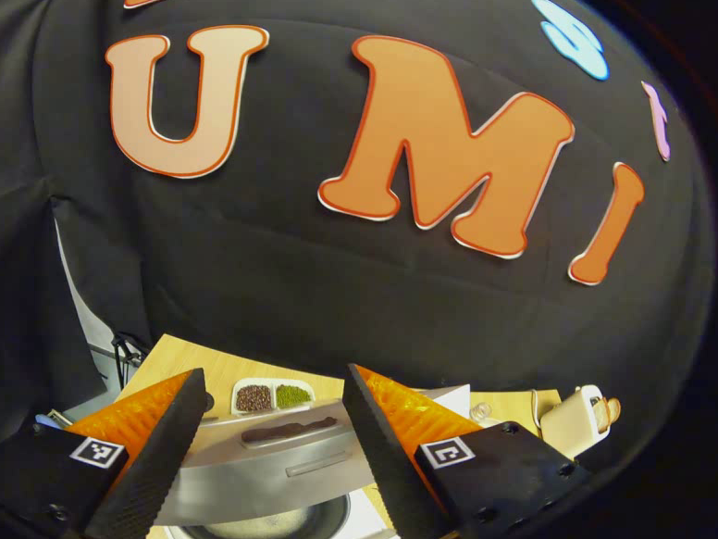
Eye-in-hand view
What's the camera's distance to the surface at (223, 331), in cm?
61 cm.
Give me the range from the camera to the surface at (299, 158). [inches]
15 in.
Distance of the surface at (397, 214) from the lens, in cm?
42 cm.
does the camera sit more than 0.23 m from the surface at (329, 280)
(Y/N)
Y.
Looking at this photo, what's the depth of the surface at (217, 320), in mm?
590 mm.
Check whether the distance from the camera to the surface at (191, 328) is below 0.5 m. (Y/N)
N.
